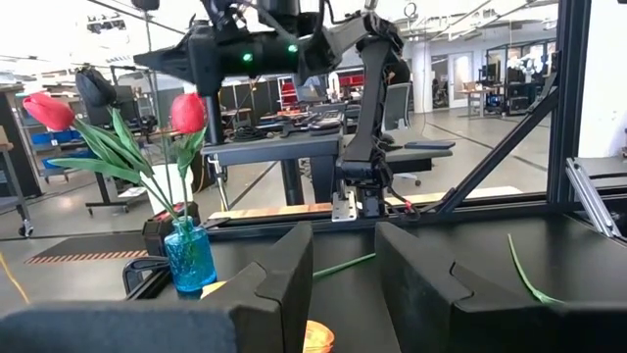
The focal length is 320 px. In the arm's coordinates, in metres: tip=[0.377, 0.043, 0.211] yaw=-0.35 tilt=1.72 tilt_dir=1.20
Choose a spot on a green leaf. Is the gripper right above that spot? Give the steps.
Green leaf: at (96, 166)
Spot straight below the gripper: below the image
Offset right in the image ≈ -0.291 m
Offset up in the image ≈ 0.292 m
Image right, in the arm's axes = (cos(yaw), sin(yaw)) = (cos(-0.35), sin(-0.35)) = (0.939, -0.343)
Image up, in the arm's axes = (-sin(yaw), cos(yaw)) = (0.343, 0.939)
Move = offset right * image right + offset up * image up = -0.291 * (0.939, -0.343) + 0.292 * (0.343, 0.939) = (-0.173, 0.374) m
Target = tip + move = (0.377, 0.043) + (-0.173, 0.374) = (0.204, 0.417) m
Length of the move = sqrt((-0.173)^2 + 0.374^2) = 0.412 m
Lined up (within 0.02 m)? 0.412 >= 0.02, so no
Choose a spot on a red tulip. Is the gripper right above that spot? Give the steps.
Red tulip: at (188, 106)
Spot straight below the gripper: below the image
Offset right in the image ≈ -0.149 m
Offset up in the image ≈ 0.265 m
Image right, in the arm's axes = (cos(yaw), sin(yaw)) = (cos(-0.35), sin(-0.35)) = (0.939, -0.343)
Image up, in the arm's axes = (-sin(yaw), cos(yaw)) = (0.343, 0.939)
Move = offset right * image right + offset up * image up = -0.149 * (0.939, -0.343) + 0.265 * (0.343, 0.939) = (-0.049, 0.300) m
Target = tip + move = (0.377, 0.043) + (-0.049, 0.300) = (0.328, 0.343) m
Length of the move = sqrt((-0.049)^2 + 0.300^2) = 0.304 m
Lined up (within 0.02 m)? 0.304 >= 0.02, so no
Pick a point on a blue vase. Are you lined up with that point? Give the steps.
Blue vase: at (188, 249)
Spot straight below the gripper: below the image
Offset right in the image ≈ -0.216 m
Offset up in the image ≈ 0.335 m
Image right, in the arm's axes = (cos(yaw), sin(yaw)) = (cos(-0.35), sin(-0.35)) = (0.939, -0.343)
Image up, in the arm's axes = (-sin(yaw), cos(yaw)) = (0.343, 0.939)
Move = offset right * image right + offset up * image up = -0.216 * (0.939, -0.343) + 0.335 * (0.343, 0.939) = (-0.088, 0.389) m
Target = tip + move = (0.377, 0.043) + (-0.088, 0.389) = (0.289, 0.432) m
Length of the move = sqrt((-0.088)^2 + 0.389^2) = 0.399 m
Lined up (within 0.02 m)? 0.399 >= 0.02, so no
